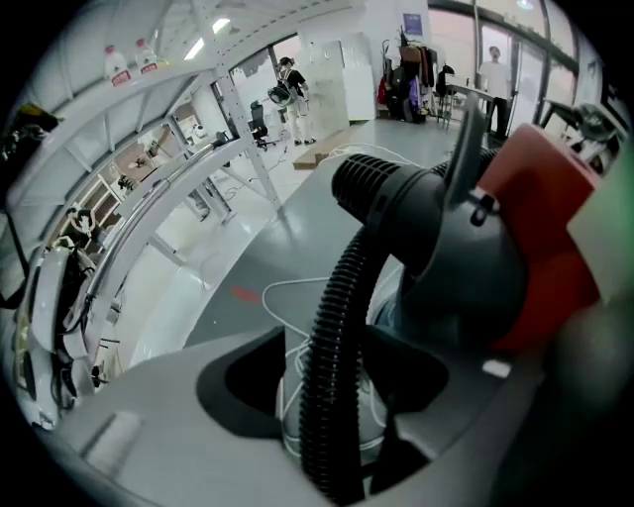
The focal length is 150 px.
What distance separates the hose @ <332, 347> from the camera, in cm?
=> 7.5 cm.
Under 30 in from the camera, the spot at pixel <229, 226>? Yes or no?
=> No.
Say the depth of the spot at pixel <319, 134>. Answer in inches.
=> 109.4 in.
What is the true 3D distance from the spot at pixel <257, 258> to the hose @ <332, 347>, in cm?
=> 58.0 cm.
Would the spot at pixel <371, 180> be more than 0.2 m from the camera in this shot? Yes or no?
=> No.
